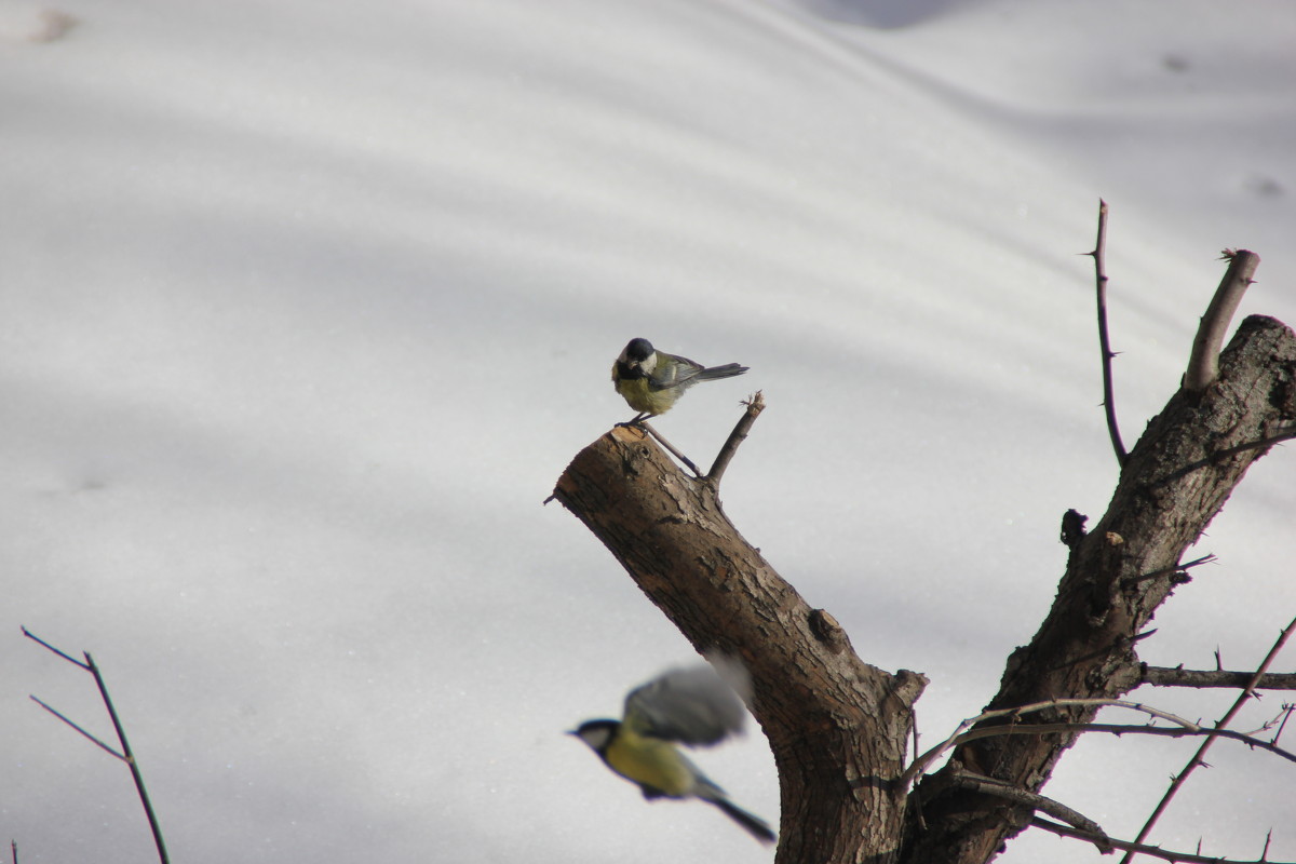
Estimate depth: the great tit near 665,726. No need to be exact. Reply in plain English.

Seen from the camera, the great tit near 665,726 lies at a depth of 81 centimeters.

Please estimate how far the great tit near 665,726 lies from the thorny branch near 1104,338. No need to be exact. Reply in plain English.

The actual distance between the great tit near 665,726 and the thorny branch near 1104,338 is close to 33 centimeters.

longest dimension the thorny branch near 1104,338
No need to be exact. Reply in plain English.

Along its longest axis, the thorny branch near 1104,338 measures 15 centimeters.

